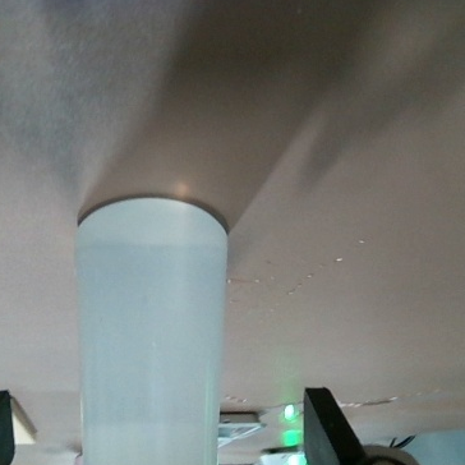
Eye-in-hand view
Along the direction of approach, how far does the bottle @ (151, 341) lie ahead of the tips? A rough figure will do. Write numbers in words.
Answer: Twenty-seven millimetres.
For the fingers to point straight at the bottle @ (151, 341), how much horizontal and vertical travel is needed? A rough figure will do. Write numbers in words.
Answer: Left: five millimetres and up: eight millimetres.
